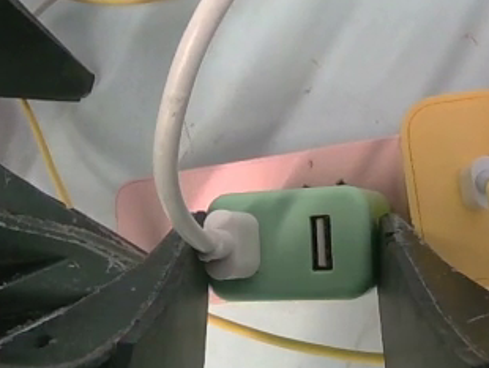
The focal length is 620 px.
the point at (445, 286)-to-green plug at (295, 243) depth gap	1.6 inches
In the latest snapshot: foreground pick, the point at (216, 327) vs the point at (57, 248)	the point at (57, 248)
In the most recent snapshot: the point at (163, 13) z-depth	9.3 inches
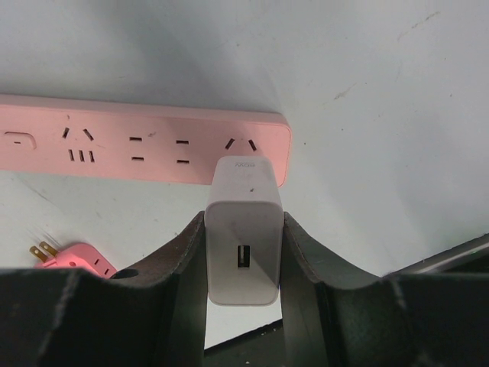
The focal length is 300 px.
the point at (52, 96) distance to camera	7.7 inches
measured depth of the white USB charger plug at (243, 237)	4.7 inches
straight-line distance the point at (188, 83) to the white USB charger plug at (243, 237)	4.6 inches
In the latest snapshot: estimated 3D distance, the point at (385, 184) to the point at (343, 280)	6.8 inches
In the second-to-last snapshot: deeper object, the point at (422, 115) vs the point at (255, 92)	the point at (255, 92)
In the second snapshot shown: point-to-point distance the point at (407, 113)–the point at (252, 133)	4.1 inches
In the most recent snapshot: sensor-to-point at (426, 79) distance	7.2 inches
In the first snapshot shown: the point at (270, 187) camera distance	7.4 inches
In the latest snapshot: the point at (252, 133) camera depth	7.0 inches
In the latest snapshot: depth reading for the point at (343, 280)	2.7 inches
